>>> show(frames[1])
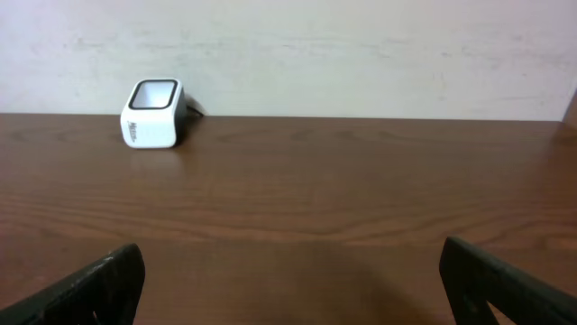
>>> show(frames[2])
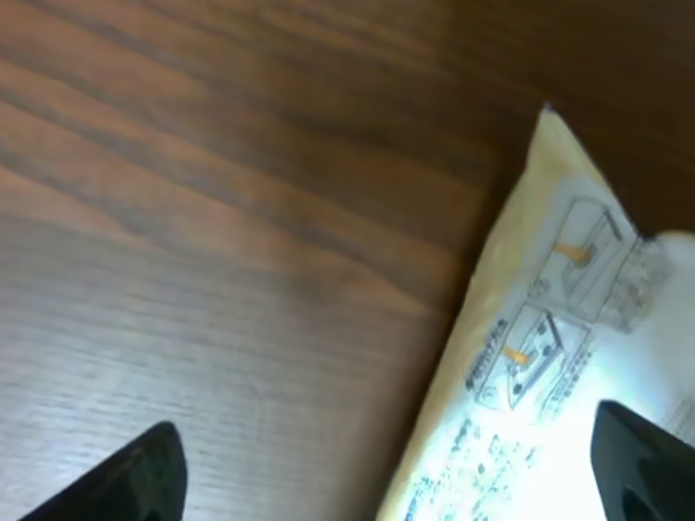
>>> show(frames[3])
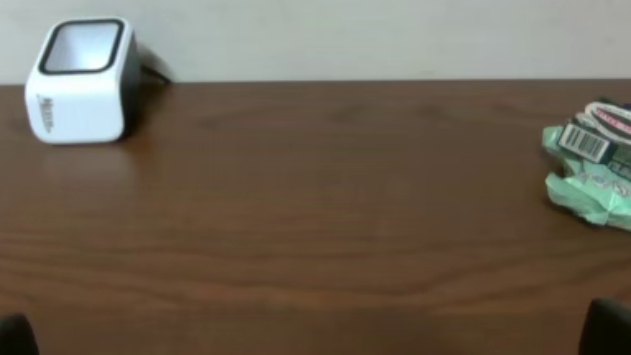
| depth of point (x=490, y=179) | 44 cm |
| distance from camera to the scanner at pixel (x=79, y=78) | 47 cm |
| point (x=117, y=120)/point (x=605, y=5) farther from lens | point (x=605, y=5) |
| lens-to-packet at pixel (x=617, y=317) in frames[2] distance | 17 cm |
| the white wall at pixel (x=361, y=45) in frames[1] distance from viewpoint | 54 cm |
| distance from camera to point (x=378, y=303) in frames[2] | 18 cm |
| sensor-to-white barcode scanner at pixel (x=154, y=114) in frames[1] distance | 47 cm |
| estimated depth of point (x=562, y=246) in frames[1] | 32 cm |
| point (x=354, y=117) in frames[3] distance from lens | 54 cm |
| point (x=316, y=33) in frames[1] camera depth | 53 cm |
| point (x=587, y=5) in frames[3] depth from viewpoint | 58 cm |
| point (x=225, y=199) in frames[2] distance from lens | 17 cm |
